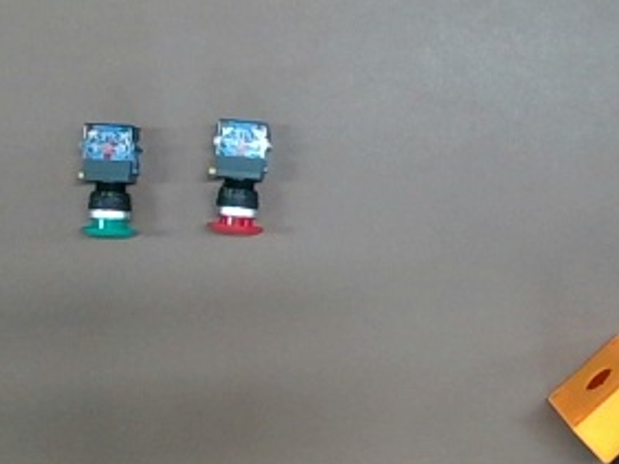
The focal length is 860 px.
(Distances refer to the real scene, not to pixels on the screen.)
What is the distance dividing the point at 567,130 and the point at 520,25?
0.081 metres

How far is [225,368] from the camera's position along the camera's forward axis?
63.0 centimetres

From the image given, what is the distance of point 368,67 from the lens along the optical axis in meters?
0.604

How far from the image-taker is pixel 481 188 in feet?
1.999

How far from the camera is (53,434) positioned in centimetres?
64.0

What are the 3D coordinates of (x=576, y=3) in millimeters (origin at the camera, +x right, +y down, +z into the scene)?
(187, -160, 593)

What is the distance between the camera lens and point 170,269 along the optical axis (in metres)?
0.625

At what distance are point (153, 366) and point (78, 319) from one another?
0.065 meters

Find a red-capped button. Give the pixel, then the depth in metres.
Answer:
[236, 177], 0.591 metres

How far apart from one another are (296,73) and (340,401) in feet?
0.791

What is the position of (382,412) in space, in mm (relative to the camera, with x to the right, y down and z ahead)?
(54, 134, 629)

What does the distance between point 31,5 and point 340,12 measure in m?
0.218

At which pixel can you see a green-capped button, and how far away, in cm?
(104, 177), 59.1 cm

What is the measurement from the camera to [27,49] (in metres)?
0.613

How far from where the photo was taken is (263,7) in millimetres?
604

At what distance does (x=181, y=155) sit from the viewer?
24.26 inches
